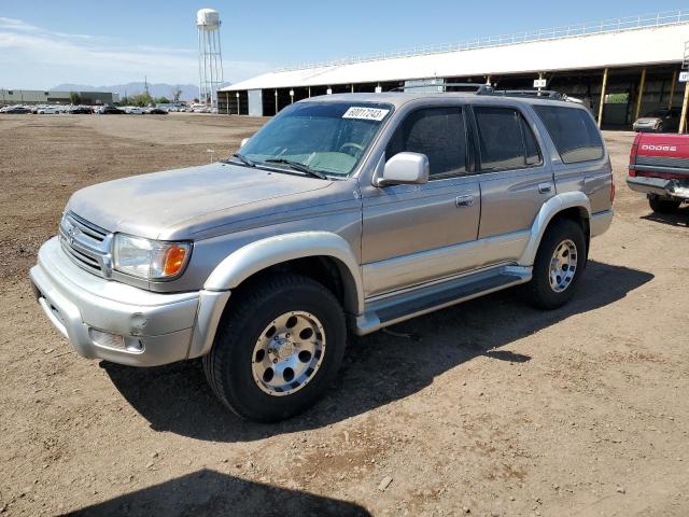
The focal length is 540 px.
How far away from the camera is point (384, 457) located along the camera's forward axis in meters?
3.05

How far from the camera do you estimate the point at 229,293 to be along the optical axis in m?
2.94

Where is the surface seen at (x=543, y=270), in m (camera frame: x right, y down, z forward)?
(1.84, 0.11, 5.05)

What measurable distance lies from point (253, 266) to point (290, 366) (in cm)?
74

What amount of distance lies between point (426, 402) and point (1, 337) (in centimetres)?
337

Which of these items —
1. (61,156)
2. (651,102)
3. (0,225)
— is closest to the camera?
(0,225)

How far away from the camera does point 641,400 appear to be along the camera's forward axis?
12.1 ft

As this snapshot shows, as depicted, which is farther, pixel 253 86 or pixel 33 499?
pixel 253 86

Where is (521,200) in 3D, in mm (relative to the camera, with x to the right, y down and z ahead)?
(1513, -492, 4648)

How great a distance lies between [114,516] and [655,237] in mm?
8295

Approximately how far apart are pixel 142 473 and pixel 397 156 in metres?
2.36

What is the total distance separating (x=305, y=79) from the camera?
200 ft

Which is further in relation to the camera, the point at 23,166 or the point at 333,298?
the point at 23,166

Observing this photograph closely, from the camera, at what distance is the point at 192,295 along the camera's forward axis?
9.49 feet

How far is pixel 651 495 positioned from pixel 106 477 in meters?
2.83

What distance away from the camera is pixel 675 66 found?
30969 millimetres

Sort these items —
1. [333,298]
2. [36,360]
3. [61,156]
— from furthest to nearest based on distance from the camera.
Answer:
[61,156] → [36,360] → [333,298]

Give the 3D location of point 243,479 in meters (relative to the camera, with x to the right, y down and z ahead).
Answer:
(-0.53, 1.16, 2.85)

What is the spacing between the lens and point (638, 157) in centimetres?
888

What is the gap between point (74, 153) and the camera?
18.8 m

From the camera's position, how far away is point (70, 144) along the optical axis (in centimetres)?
2258

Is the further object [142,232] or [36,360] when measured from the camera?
[36,360]

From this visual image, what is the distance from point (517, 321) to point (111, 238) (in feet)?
11.8
